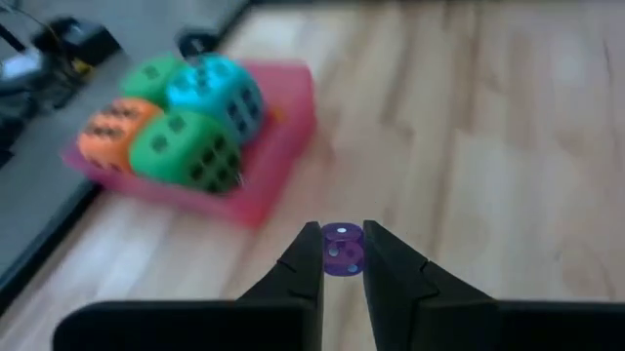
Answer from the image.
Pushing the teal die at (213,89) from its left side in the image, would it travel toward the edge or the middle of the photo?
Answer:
the middle
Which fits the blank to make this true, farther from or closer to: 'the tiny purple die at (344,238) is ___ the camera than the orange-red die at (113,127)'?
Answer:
closer to
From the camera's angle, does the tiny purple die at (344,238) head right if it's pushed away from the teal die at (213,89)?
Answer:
yes
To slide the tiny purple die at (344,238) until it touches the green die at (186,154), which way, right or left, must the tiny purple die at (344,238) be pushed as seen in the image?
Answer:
left
